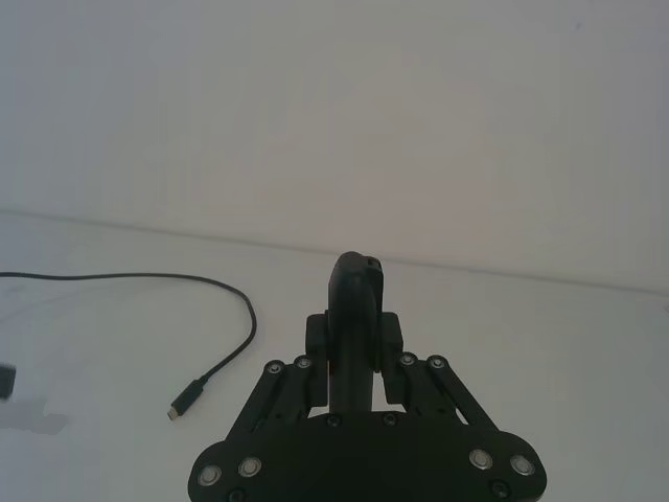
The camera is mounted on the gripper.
**Which of the spot at pixel <537, 185> or the spot at pixel <350, 368> is the shorter distance from the camera?
1) the spot at pixel <537, 185> 2) the spot at pixel <350, 368>**
2

**Along the viewing direction, how far away is the spot at pixel <499, 16>?
1) 41.9 cm 2) 20.7 cm**
1

**Depth of the spot at pixel <350, 27> from the viewer?
1) 45.4 cm 2) 76.2 cm**
1

**Quick one: depth of the spot at pixel <462, 186>?
1) 50.4 cm 2) 80.4 cm**
1

**i need the depth for the spot at pixel <580, 294>
1) 45.9 cm 2) 9.9 cm 3) 21.3 cm 4) 4.6 cm**
1

**Distance from camera to the spot at pixel <254, 289>: does it exceed 22 cm?
1) No 2) Yes**
2

**Can you measure the spot at pixel <499, 16> to the spot at pixel <350, 27>?
1) 23.4 cm 2) 15.6 cm**
2

